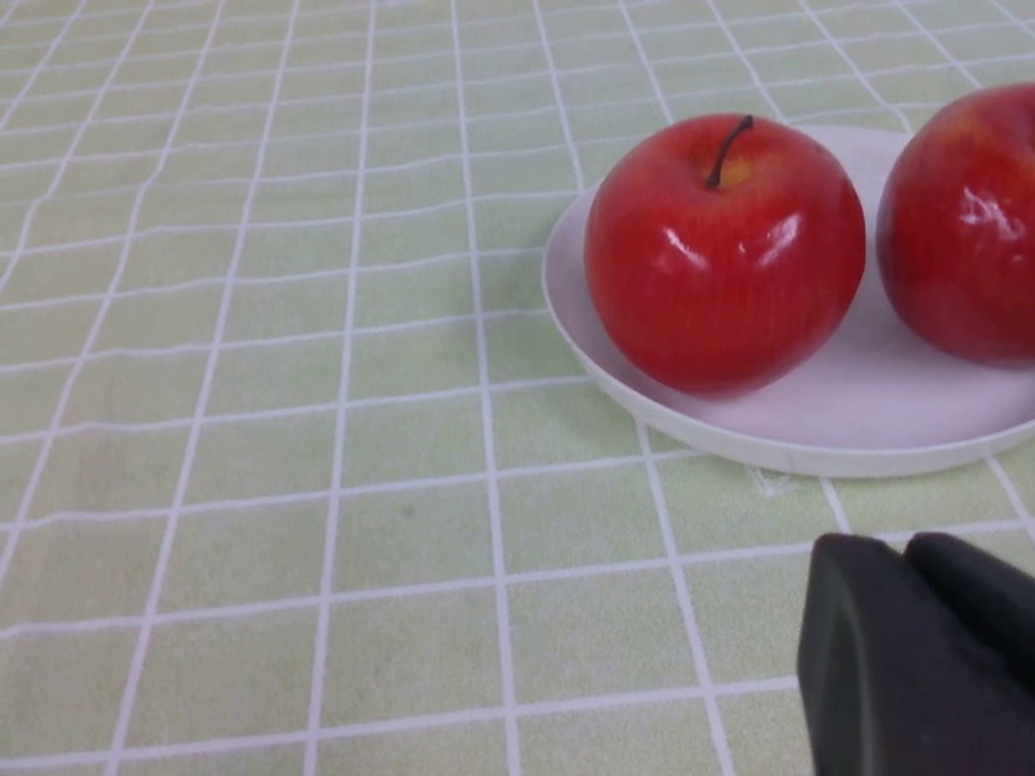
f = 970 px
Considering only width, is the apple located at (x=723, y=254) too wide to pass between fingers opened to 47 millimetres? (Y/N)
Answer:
Y
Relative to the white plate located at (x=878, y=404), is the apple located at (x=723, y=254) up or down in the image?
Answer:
up
